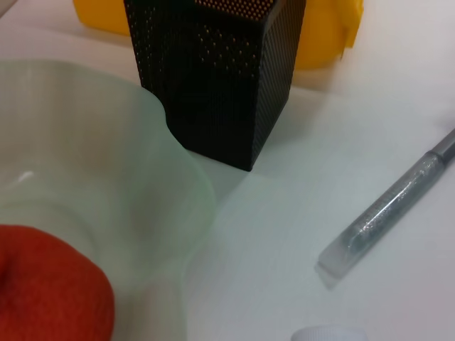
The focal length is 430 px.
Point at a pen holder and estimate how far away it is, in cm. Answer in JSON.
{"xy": [220, 77], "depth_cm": 21.6}
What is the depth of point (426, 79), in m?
0.318
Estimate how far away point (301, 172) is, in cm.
27.1
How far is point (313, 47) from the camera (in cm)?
28.6
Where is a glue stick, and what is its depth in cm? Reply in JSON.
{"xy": [387, 210], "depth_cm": 24.5}
